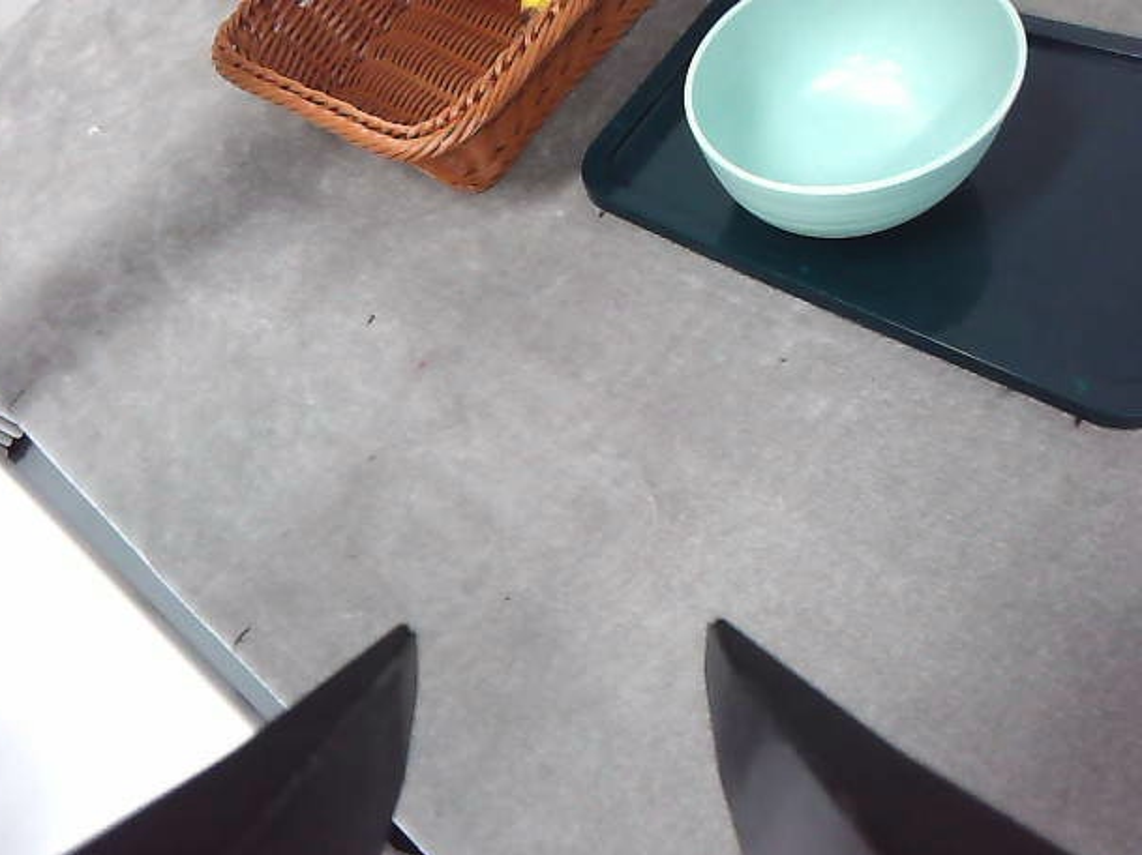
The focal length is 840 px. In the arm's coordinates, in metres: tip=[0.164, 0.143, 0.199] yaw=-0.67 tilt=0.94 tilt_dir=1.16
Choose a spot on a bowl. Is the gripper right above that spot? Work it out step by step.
Bowl: pixel (857, 109)
Spot straight below the gripper: (745, 811)
Error right in the image ≈ 0.081 m
Error up in the image ≈ 0.273 m
Image right, in the arm's axes = (cos(yaw), sin(yaw)) = (cos(-0.67), sin(-0.67)) = (0.784, -0.621)
Image up, in the arm's axes = (-sin(yaw), cos(yaw)) = (0.621, 0.784)
Move = error right × image right + error up × image up = 0.081 × (0.784, -0.621) + 0.273 × (0.621, 0.784) = (0.233, 0.164) m
New position = tip + move = (0.164, 0.143) + (0.233, 0.164) = (0.397, 0.307) m
Distance to move = √(0.233² + 0.164²) = 0.285 m
Lined up (within 0.02 m)? 0.285 ≥ 0.02, so no
